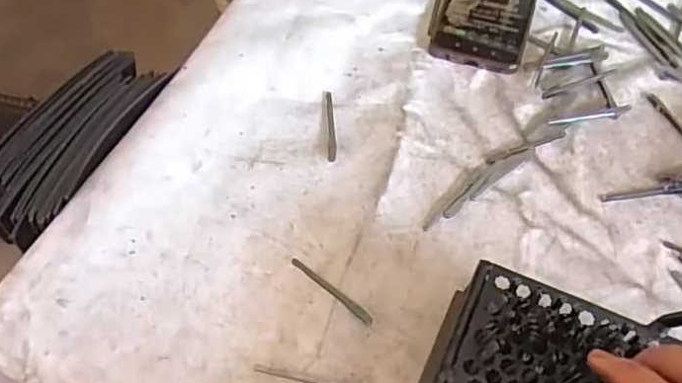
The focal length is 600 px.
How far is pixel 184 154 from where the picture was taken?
44.3cm

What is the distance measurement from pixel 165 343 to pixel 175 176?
0.406ft

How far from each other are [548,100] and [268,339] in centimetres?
29.1

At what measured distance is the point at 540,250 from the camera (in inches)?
16.09

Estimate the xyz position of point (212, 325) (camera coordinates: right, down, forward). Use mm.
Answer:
(-81, 84, 376)

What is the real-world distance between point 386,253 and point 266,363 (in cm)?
10.7

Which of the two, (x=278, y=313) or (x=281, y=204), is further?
(x=281, y=204)

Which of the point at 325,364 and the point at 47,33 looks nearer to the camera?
the point at 325,364

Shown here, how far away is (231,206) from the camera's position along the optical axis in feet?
1.393

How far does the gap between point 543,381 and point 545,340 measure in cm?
2.1

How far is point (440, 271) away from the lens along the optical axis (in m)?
0.399

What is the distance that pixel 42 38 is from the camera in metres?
1.370

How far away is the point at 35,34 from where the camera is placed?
1.380m

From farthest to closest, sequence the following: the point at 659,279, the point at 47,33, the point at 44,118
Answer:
the point at 47,33 → the point at 44,118 → the point at 659,279

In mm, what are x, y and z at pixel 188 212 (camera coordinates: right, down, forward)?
(-107, 15, 419)

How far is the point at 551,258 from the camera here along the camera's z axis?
1.335 feet

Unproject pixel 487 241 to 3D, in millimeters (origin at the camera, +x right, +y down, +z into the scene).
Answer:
(101, 34, 411)

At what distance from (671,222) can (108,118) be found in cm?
42.2

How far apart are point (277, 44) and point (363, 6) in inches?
3.62

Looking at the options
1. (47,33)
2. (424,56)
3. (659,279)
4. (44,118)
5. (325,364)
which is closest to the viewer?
(325,364)

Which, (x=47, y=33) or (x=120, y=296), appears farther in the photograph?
(x=47, y=33)

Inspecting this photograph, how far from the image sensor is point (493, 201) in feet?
1.407

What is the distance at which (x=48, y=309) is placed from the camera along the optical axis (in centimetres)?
37.8
